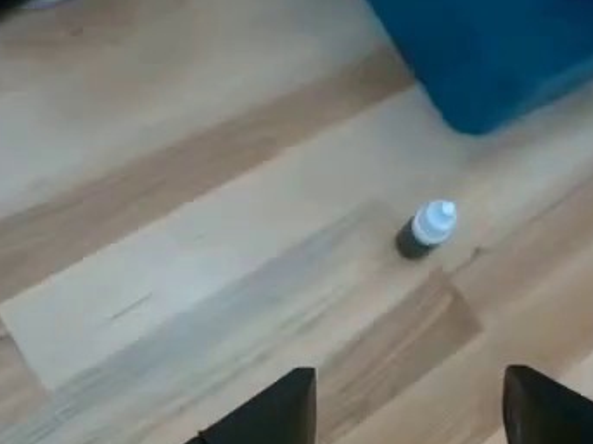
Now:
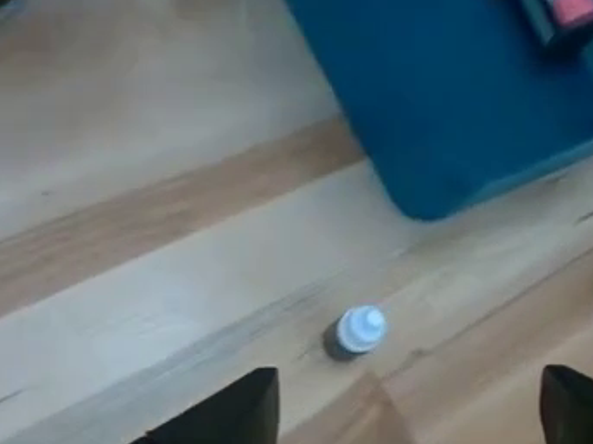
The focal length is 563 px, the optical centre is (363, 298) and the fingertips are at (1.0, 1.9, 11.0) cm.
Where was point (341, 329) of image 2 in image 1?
[416, 223]
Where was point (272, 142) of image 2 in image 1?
[329, 75]
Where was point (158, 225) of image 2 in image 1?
[250, 148]
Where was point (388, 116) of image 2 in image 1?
[435, 40]
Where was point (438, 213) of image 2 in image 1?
[486, 126]
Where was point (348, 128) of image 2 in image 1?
[397, 56]
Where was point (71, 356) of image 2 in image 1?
[188, 266]
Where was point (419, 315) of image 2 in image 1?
[478, 217]
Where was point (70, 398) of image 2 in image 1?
[189, 301]
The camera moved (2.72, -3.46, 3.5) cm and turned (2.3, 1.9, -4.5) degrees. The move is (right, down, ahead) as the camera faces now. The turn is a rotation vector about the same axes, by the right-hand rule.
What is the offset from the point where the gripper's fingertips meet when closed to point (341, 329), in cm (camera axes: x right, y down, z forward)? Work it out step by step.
In image 1: (416, 223)
Lens distortion: small
Without the rotation = (416, 223) rotated by (-2.3, -1.9, 4.5) degrees = (402, 250)
Parallax in y = 250 − 329 = -79 px
Pixels from centre = 250 − 298 = -48 px
Depth = (focal length × move down − pixels from centre × move ahead) ÷ parallax = (563 × (-3.46) − (-48) × 3.5) ÷ (-79) = (-1947.98 − (-168)) ÷ (-79) = -1779.98 ÷ (-79) = 22.5 cm
Right of the camera = (x − centre x) × depth ÷ focal length = (341 − 363) × 22.5 ÷ 563 = -0.9 cm
Down from the camera = (y − centre y) × depth ÷ focal length = (329 − 298) × 22.5 ÷ 563 = 1.2 cm
From the fingertips = (right, down, depth) − fingertips = (-0.9, 1.2, 22.5) − (1.0, 1.9, 11.0) = (-1.9, -0.7, 11.5) cm
Would closing now pinch that exact spot? no
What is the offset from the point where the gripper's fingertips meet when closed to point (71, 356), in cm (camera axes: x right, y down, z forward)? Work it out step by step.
In image 1: (188, 266)
Lens distortion: small
Without the rotation = (188, 266) rotated by (-2.3, -1.9, 4.5) degrees = (170, 274)
Parallax in x = 170 − 71 = 99 px
Pixels from centre = 170 − 363 = -193 px
Depth = (focal length × move right − pixels from centre × move ahead) ÷ parallax = (563 × 2.72 − (-193) × 3.5) ÷ 99 = (1531.36 − (-675.5)) ÷ 99 = 2206.86 ÷ 99 = 22.3 cm
Right of the camera = (x − centre x) × depth ÷ focal length = (71 − 363) × 22.3 ÷ 563 = -11.6 cm
Down from the camera = (y − centre y) × depth ÷ focal length = (356 − 298) × 22.3 ÷ 563 = 2.3 cm
From the fingertips = (right, down, depth) − fingertips = (-11.6, 2.3, 22.3) − (1.0, 1.9, 11.0) = (-12.6, 0.4, 11.3) cm
Would closing now pinch that exact spot? no
